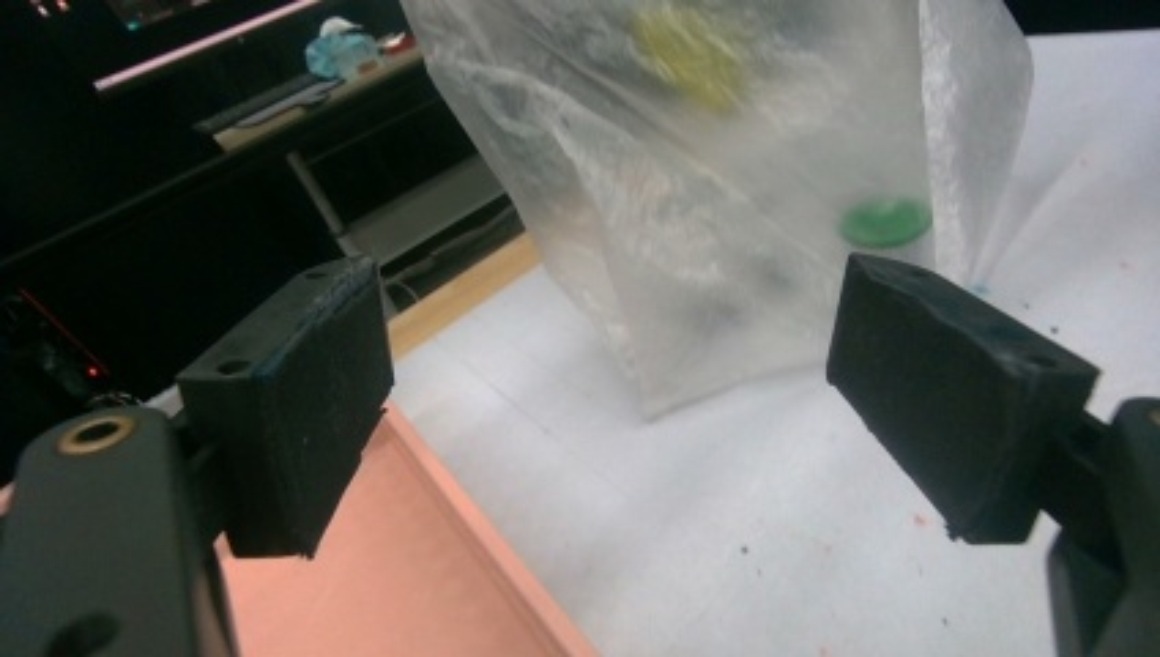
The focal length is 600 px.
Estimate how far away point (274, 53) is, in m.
1.453
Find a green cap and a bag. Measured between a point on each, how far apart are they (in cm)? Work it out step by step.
Green cap: at (887, 220), depth ≈ 27.6 cm
Bag: at (740, 176), depth ≈ 27.1 cm
Difference in the image plane ≈ 7.3 cm
Depth difference = 27.6 − 27.1 = 0.5 cm
Straight-line distance = √(difference in the image plane² + depth difference²) = √(7.3² + 0.5²) = 7.3 cm
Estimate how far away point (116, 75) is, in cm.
121.6
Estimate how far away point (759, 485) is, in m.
0.247
